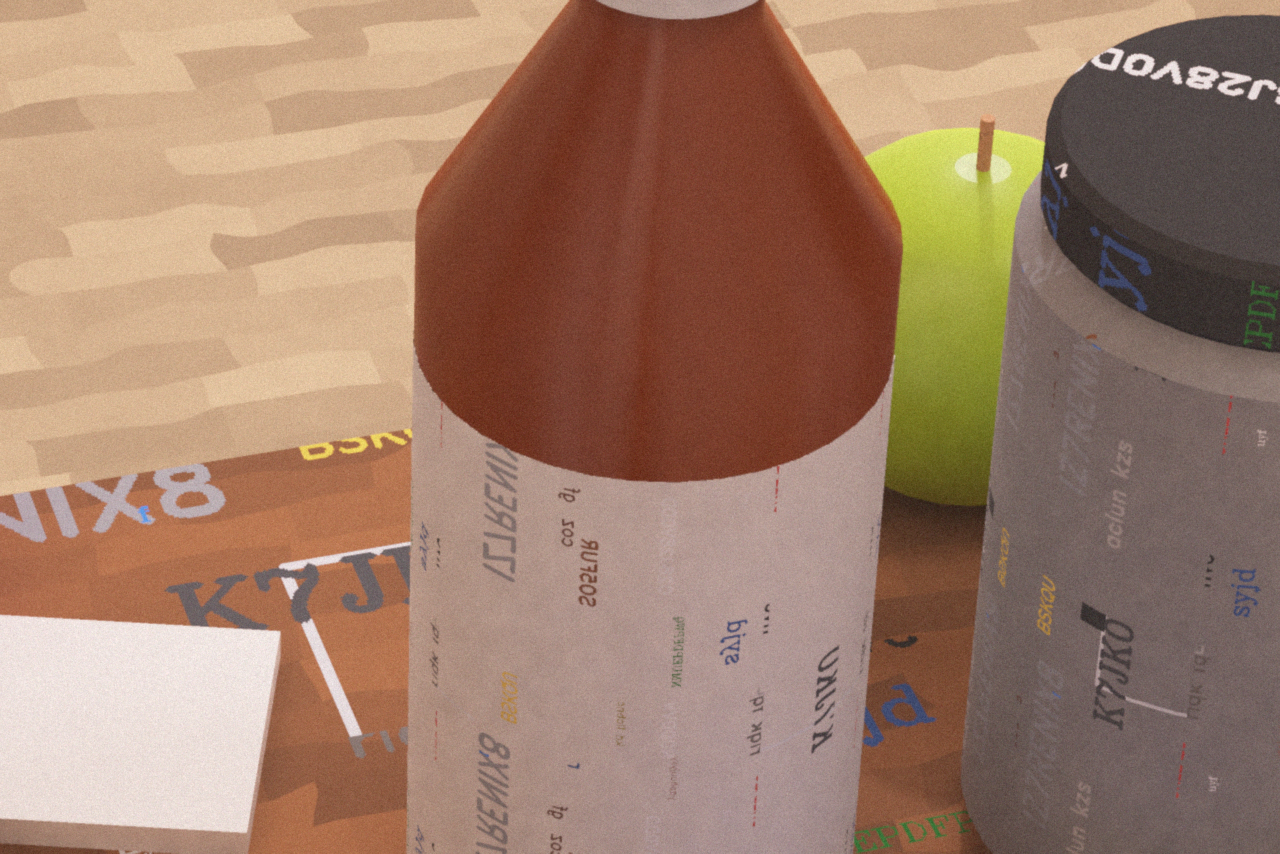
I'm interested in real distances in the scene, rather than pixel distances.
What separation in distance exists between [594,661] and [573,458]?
0.116ft

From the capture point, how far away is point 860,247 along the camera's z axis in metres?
0.68

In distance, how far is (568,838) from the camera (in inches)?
28.42

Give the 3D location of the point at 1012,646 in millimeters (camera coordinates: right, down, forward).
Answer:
(57, 34, 758)

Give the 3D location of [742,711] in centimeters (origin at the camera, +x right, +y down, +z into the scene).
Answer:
(1.5, 4.1, 71.0)

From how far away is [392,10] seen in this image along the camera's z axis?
255.6cm

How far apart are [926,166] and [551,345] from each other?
0.601 feet

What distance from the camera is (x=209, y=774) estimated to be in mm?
792

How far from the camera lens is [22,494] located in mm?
858

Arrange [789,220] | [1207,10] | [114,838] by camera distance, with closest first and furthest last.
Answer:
[789,220] < [114,838] < [1207,10]

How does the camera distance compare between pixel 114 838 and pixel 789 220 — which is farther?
pixel 114 838

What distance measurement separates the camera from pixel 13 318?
2.32m

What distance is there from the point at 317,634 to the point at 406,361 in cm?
147.9

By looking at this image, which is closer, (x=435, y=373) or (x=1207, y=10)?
(x=435, y=373)

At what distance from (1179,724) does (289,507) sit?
18.7 cm

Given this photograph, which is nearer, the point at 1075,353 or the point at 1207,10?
the point at 1075,353

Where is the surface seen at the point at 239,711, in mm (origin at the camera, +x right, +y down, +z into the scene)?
(-65, 47, 805)

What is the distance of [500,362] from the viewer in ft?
2.23

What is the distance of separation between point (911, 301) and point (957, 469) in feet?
0.10

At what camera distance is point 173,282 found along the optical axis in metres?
2.35

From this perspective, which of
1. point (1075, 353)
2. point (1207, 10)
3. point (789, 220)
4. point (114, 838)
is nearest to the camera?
point (789, 220)

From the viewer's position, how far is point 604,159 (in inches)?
26.31
